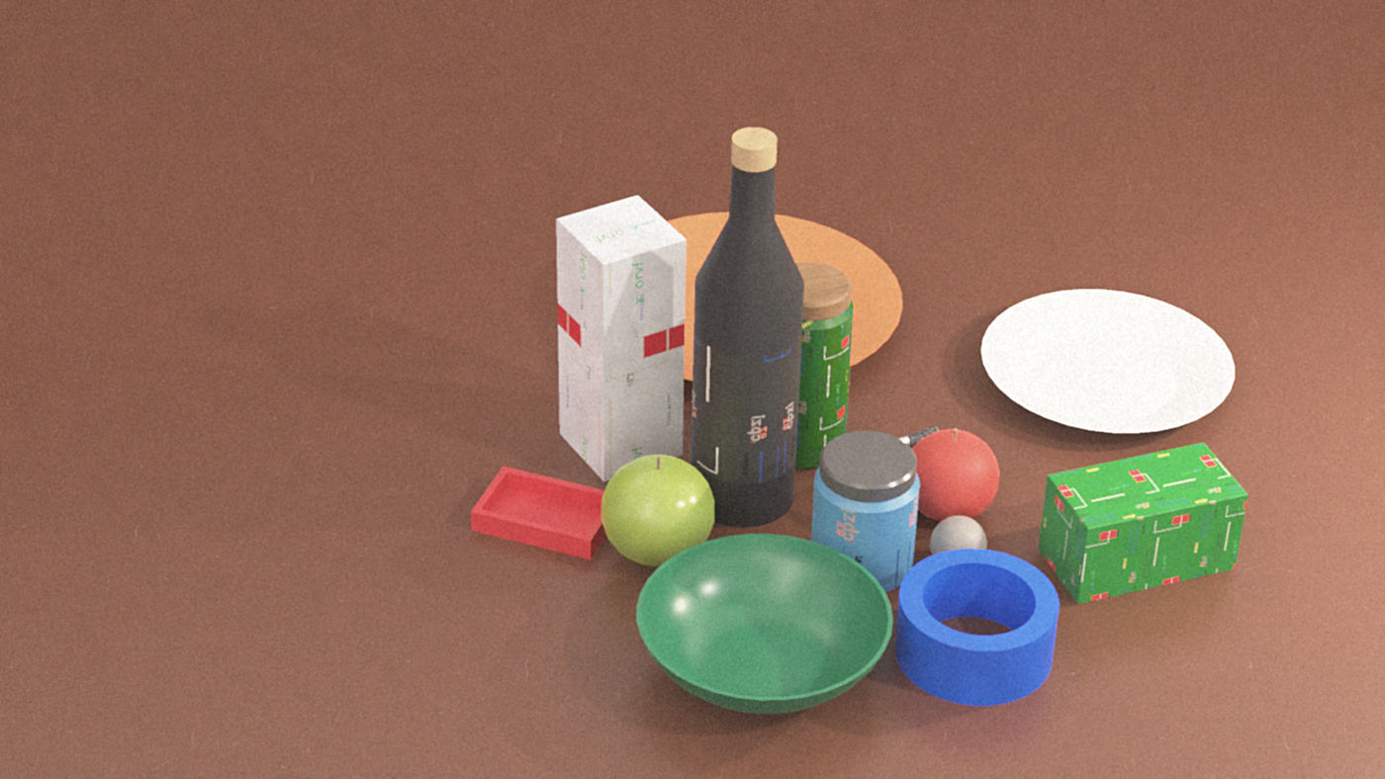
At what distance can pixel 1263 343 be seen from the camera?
6.882 feet

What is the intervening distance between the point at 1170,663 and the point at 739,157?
45.1 cm

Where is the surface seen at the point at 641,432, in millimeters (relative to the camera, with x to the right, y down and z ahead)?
(-37, 32, 1928)

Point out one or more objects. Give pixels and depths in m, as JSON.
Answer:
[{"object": "tray", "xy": [541, 512], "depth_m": 1.899}, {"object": "box", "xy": [1142, 522], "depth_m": 1.804}]

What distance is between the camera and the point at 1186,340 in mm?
2075

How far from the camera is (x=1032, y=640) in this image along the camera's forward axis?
172.5cm

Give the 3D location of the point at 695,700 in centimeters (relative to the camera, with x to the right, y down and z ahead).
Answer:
(0.2, 20.7, 174.2)

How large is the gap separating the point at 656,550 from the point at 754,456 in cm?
10.2

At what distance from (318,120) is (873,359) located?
1.982 ft

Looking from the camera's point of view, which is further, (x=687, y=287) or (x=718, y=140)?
(x=718, y=140)

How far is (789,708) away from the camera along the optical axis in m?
1.691

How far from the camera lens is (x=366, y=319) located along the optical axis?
82.84 inches

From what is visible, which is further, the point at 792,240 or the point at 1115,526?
the point at 792,240

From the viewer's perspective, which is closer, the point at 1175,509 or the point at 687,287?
the point at 1175,509

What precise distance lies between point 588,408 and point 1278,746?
0.549 meters

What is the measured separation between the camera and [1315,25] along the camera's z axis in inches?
100.32

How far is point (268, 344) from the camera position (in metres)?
2.073

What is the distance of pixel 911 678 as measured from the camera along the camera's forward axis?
69.30 inches
